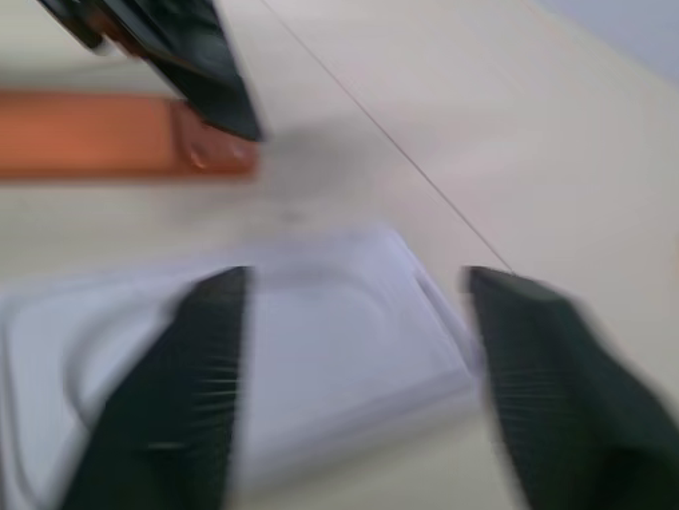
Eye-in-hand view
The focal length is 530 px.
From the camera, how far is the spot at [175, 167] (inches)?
10.8 in
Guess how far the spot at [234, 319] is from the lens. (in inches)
3.4 in
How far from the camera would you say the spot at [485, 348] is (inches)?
3.7 in
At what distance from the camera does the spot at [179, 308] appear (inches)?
3.3 in
